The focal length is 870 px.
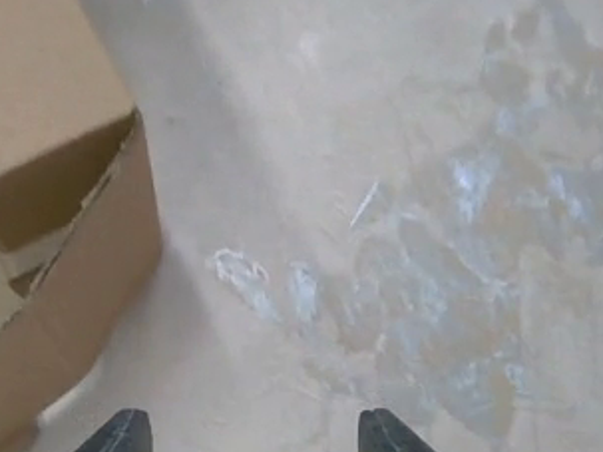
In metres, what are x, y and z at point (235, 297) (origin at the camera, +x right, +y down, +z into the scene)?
(-0.023, 0.025, 0.295)

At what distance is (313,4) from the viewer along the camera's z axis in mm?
337

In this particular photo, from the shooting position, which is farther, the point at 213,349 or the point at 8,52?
the point at 213,349

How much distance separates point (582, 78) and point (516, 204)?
0.188ft

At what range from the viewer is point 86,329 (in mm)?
263

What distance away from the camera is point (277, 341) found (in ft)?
0.95

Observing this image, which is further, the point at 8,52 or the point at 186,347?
the point at 186,347

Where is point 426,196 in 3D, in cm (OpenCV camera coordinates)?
(4.4, -1.0, 31.3)

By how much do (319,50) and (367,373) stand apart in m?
0.12

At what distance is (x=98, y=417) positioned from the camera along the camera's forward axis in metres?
0.28

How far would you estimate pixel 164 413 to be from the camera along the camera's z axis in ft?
0.92

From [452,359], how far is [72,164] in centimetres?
14.5

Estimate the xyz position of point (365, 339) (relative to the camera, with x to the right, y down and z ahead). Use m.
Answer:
(0.021, 0.039, 0.293)

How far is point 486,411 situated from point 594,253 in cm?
6.9

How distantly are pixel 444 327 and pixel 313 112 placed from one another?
0.09 meters

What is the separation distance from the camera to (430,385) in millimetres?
290

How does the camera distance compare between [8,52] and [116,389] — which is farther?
[116,389]

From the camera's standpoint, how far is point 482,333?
0.975 feet

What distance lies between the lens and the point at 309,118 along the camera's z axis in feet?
1.05

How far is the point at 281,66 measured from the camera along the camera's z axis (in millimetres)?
327

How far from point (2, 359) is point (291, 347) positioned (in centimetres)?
9.8
